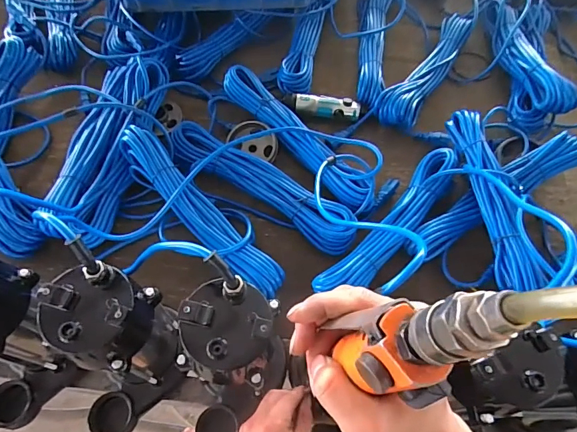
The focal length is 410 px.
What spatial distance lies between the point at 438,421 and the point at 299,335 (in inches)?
3.76

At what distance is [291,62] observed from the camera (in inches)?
31.75

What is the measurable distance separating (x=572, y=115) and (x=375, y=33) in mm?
442

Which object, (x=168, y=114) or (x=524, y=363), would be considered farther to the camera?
(x=168, y=114)

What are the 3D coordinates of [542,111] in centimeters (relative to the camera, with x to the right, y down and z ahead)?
(47.8, -19.7, 77.5)

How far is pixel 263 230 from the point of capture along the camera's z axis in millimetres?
677

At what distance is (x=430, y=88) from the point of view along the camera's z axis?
0.794 meters

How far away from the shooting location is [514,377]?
0.355m

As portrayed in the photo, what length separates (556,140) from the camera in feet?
2.267

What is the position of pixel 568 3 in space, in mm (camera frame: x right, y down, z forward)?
(659, -501, 966)

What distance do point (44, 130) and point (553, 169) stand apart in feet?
2.938

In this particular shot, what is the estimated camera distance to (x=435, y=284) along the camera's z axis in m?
0.667

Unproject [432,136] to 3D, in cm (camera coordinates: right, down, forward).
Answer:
(27.2, -15.0, 77.1)

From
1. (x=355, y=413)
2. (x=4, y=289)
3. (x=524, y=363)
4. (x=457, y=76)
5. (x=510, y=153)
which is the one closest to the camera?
(x=355, y=413)

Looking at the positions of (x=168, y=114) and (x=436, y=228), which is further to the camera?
(x=168, y=114)

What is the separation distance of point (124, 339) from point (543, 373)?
38.6 cm

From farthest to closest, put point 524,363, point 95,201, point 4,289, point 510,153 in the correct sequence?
point 510,153, point 95,201, point 4,289, point 524,363

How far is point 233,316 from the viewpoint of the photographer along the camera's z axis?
1.235 feet

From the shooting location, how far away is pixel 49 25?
831 mm

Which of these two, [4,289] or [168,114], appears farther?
[168,114]

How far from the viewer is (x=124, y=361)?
39.4 cm

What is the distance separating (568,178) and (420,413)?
730 millimetres

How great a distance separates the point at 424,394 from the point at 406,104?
645 mm
